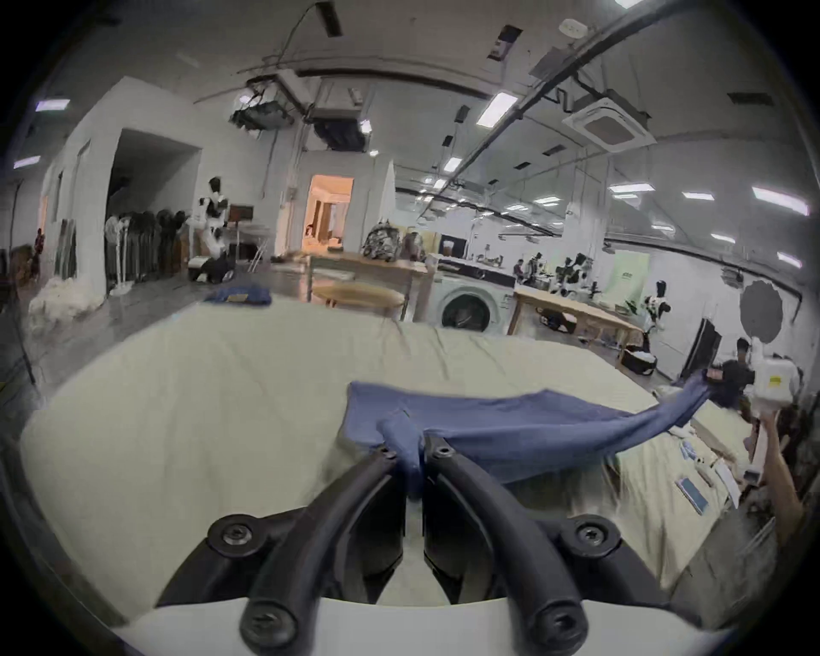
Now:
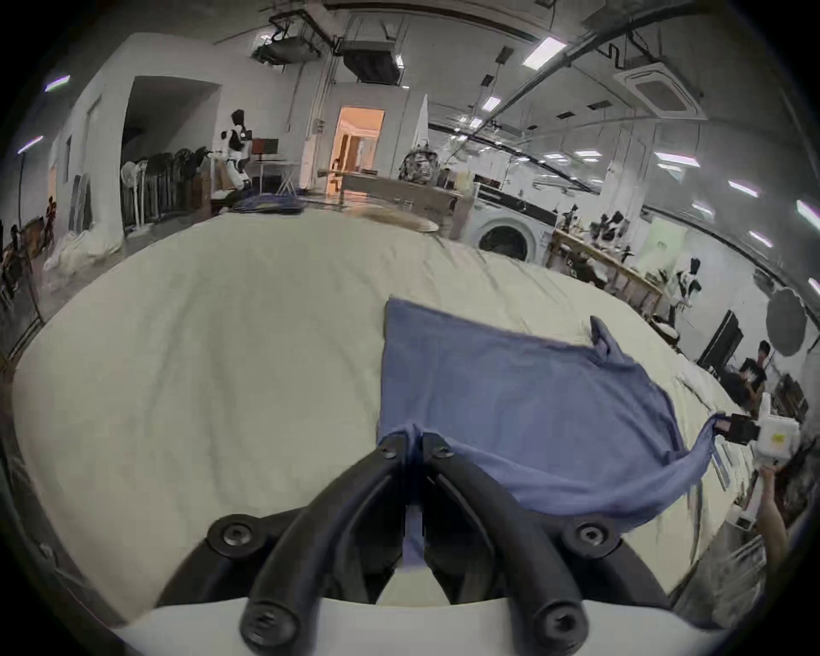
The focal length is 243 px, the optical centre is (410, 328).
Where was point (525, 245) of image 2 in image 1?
[487, 308]
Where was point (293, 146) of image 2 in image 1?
[267, 214]
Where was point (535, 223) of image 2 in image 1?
[495, 288]
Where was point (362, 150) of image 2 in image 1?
[334, 216]
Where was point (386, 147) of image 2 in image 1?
[356, 213]
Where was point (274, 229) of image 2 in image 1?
[244, 327]
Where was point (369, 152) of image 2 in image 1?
[341, 218]
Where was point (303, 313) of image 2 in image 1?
[269, 424]
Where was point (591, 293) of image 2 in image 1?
[550, 351]
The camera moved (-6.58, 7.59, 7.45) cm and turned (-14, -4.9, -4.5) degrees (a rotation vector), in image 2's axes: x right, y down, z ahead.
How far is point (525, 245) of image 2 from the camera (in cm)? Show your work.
In image 1: (487, 308)
Lens distortion: too large to triangulate
Estimated depth ≈ 146.5 cm
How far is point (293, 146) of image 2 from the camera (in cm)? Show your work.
In image 1: (267, 214)
Lens distortion: too large to triangulate
Estimated depth ≈ 418.1 cm
